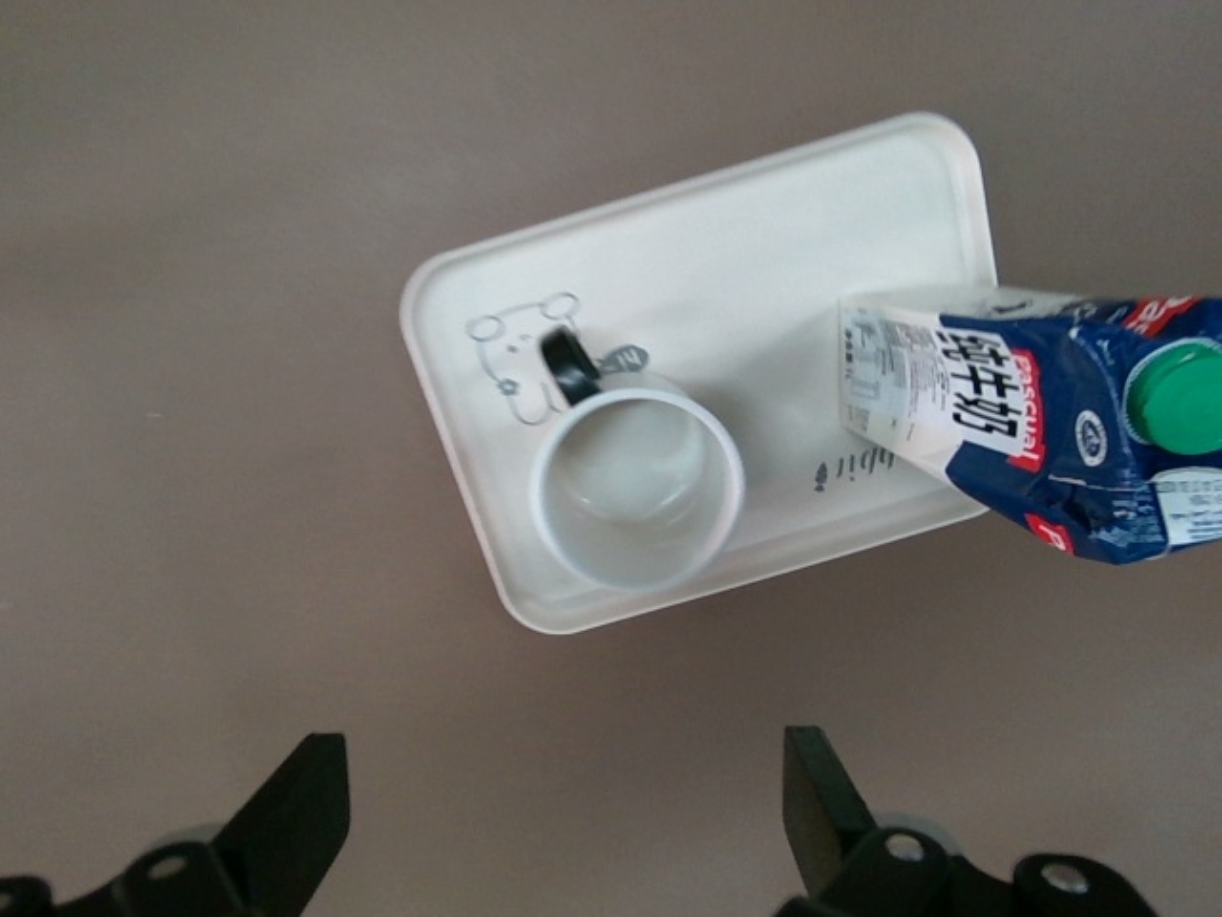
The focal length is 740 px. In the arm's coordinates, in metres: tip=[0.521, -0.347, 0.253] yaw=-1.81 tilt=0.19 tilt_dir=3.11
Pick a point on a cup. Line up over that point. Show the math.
Cup: pixel (638, 486)
Going straight down, the gripper lands at: (578, 453)
Gap right in the picture ≈ 0.034 m
Gap up in the picture ≈ -0.021 m
Picture right, in the arm's axes = (cos(yaw), sin(yaw)) = (cos(-1.81), sin(-1.81)) = (-0.237, -0.972)
Picture up, in the arm's axes = (-sin(yaw), cos(yaw)) = (0.972, -0.237)
Move = gap right · picture right + gap up · picture up = 0.034 · (-0.237, -0.972) + (-0.021) · (0.972, -0.237) = (-0.028, -0.028) m
Target = tip + move = (0.521, -0.347) + (-0.028, -0.028) = (0.493, -0.375) m
Length of the move = √((-0.028)² + (-0.028)²) = 0.040 m
Already lined up (within 0.02 m)? 0.040 ≥ 0.02, so no
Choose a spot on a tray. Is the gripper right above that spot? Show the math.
Tray: pixel (711, 277)
Going straight down, the gripper lands at: (578, 453)
Gap right in the picture ≈ 0.074 m
Gap up in the picture ≈ 0.093 m
Picture right, in the arm's axes = (cos(yaw), sin(yaw)) = (cos(-1.81), sin(-1.81)) = (-0.237, -0.972)
Picture up, in the arm's axes = (-sin(yaw), cos(yaw)) = (0.972, -0.237)
Move = gap right · picture right + gap up · picture up = 0.074 · (-0.237, -0.972) + 0.093 · (0.972, -0.237) = (0.073, -0.094) m
Target = tip + move = (0.521, -0.347) + (0.073, -0.094) = (0.594, -0.441) m
Length of the move = √(0.073² + (-0.094)²) = 0.119 m
Lined up (within 0.02 m)? 0.119 ≥ 0.02, so no
